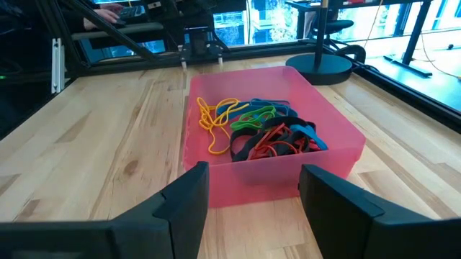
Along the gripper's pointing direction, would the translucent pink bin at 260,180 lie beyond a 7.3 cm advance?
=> Yes.
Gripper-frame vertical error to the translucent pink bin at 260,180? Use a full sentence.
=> In the gripper frame, the vertical correction needed to align with the translucent pink bin at 260,180 is 7.1 cm down.
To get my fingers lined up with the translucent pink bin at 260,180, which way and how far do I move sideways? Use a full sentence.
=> In the left-right direction, the translucent pink bin at 260,180 is displaced from the claw by 1.4 cm right.
